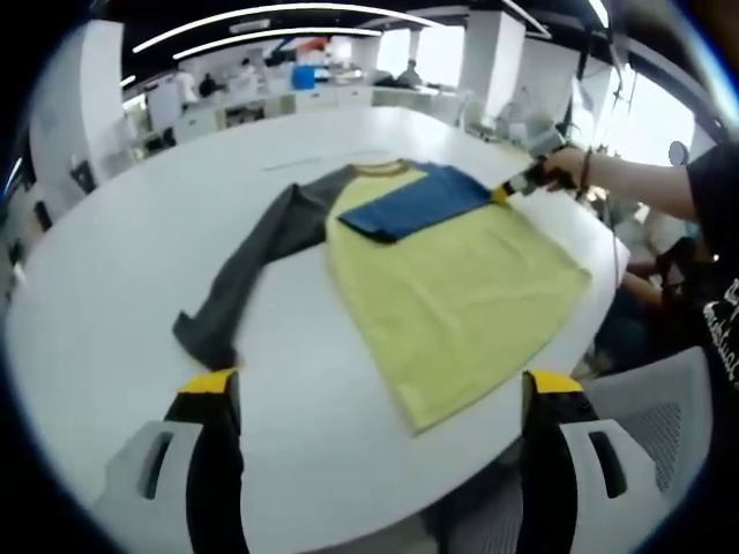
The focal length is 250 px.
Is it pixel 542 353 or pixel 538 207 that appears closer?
pixel 542 353

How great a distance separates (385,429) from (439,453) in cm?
4.7

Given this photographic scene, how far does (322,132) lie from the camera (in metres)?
0.631

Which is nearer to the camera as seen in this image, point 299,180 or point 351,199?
point 351,199

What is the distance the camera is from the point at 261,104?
3.273 metres

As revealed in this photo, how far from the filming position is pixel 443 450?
0.147m

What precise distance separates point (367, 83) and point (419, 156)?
2396mm

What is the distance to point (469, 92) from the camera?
6.421 ft

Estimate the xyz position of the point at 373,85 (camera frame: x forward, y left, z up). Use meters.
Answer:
(2.084, 0.060, 1.989)

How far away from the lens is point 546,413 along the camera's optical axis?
0.062 metres

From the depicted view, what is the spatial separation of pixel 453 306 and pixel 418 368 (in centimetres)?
7.9

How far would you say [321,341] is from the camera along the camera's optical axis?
0.679 feet

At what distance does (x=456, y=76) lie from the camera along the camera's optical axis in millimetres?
3615

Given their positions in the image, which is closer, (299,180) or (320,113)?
(299,180)

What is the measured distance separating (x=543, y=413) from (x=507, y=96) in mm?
5024

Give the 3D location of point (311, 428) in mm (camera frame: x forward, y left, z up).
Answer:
(153, 51, -119)

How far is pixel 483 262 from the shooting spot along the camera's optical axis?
0.965 feet

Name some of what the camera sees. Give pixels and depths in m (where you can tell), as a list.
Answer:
- blue sleeve (418, 203): 0.368 m
- garment (462, 289): 0.260 m
- grey sleeve (247, 266): 0.244 m
- white tabletop (116, 277)
